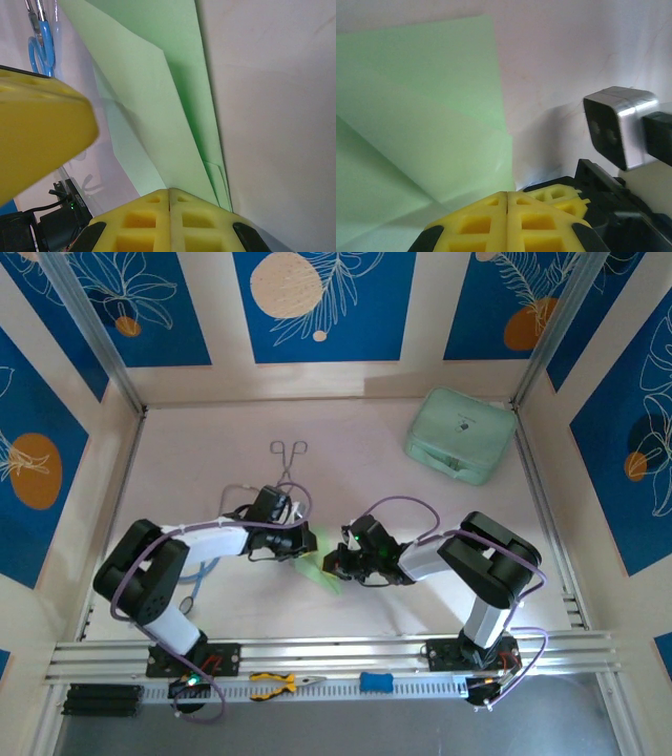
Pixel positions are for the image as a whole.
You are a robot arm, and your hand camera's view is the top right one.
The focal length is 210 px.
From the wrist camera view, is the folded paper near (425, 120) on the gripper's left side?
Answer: yes
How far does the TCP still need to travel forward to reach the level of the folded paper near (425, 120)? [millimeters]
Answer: ~14 millimeters
